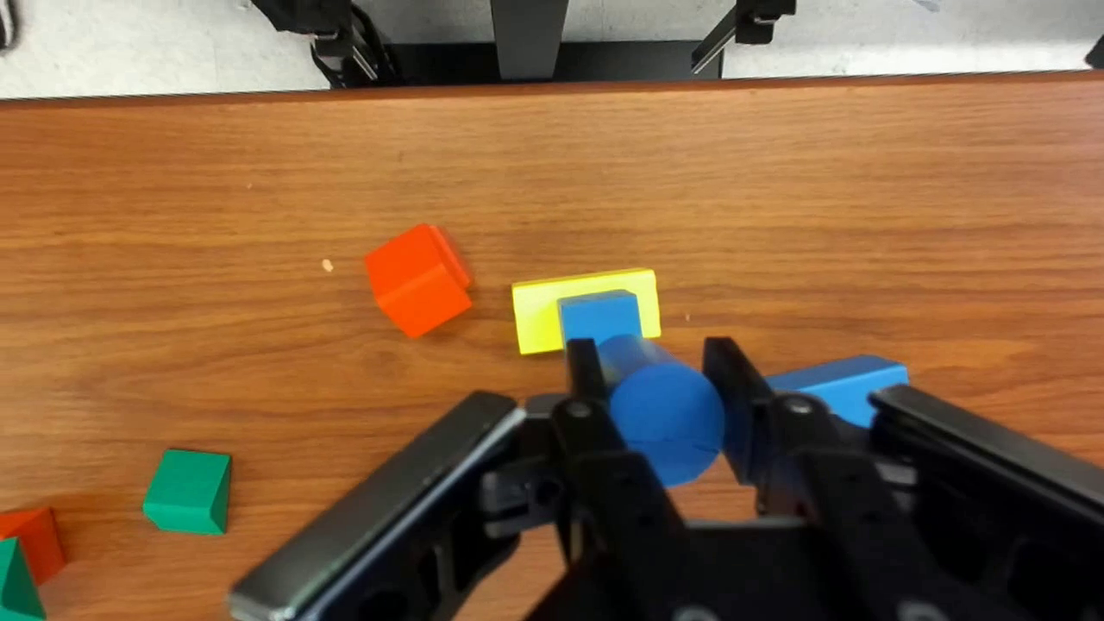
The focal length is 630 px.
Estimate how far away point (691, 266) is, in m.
0.303
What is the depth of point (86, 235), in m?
0.291
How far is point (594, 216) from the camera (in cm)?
29.9
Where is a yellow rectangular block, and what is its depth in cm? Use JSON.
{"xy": [538, 294], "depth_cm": 27.2}
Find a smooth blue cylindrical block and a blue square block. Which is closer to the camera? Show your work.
Smooth blue cylindrical block: pixel (665, 399), depth ≈ 15.3 cm
Blue square block: pixel (599, 316), depth ≈ 24.5 cm
Compare the depths: 15.3 < 24.5
Answer: smooth blue cylindrical block
